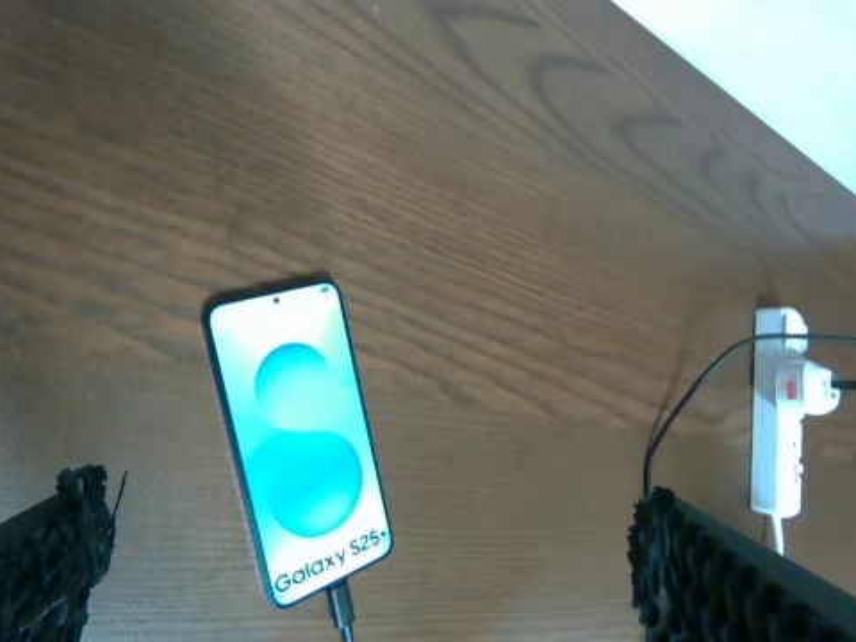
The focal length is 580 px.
The phone located at (x=279, y=336): how long? [mm] Roughly is fine. -> approx. 158 millimeters
Across, is the phone located at (x=279, y=336) bigger than 30 millimeters? Yes or no? -> yes
